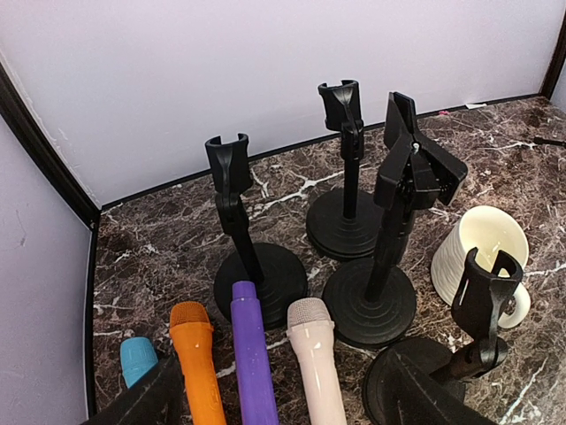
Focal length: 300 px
If a wipe transition reveals the image starting from the left edge, is the gripper revealed before or after the mug? Return JSON.
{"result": "before"}
From the viewpoint of someone facing the lens, which side is the orange microphone seen at x=191, y=329 on when compared to the beige microphone seen at x=309, y=323, right or left? Return JSON.
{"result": "right"}
If arms enter from the left and right edges of the photo and the nearer arm always does the grasp, should the right arm take the orange microphone seen at x=191, y=329? Return JSON.
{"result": "no"}
To separate the purple microphone seen at x=258, y=406 from the mug by inserting the gripper between them, on which side of the purple microphone seen at x=258, y=406 does it enter in the image, left or right? Return JSON.
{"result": "right"}
